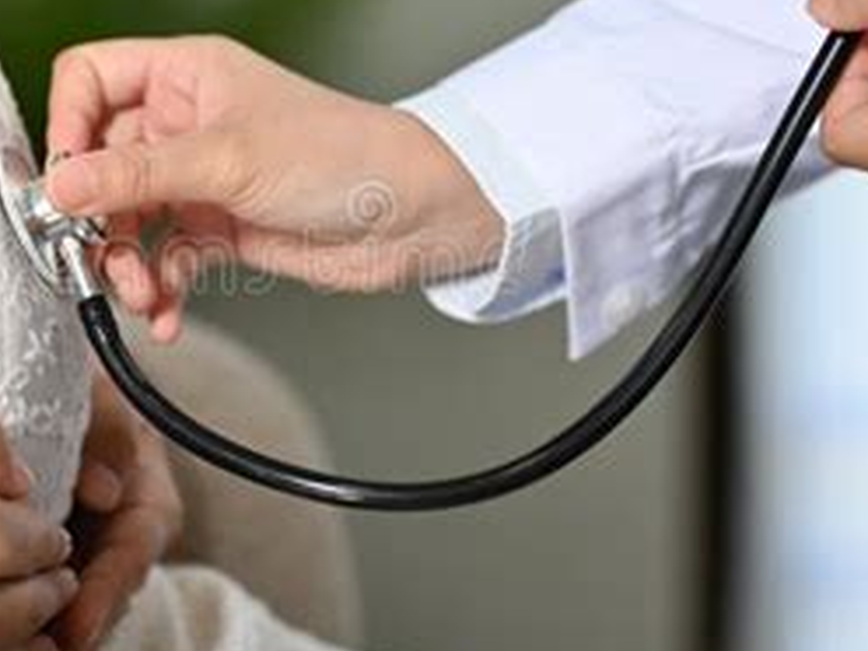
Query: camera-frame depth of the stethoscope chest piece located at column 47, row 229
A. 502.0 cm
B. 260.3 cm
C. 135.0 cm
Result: C. 135.0 cm
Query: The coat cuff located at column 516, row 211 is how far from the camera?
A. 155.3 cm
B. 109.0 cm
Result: A. 155.3 cm
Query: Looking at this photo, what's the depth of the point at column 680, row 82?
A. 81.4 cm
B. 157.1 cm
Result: B. 157.1 cm
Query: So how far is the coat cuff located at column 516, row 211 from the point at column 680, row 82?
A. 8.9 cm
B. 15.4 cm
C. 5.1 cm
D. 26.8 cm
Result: A. 8.9 cm
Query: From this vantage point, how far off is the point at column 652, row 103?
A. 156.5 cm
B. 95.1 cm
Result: A. 156.5 cm
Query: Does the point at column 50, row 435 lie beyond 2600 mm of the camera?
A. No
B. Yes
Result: A. No
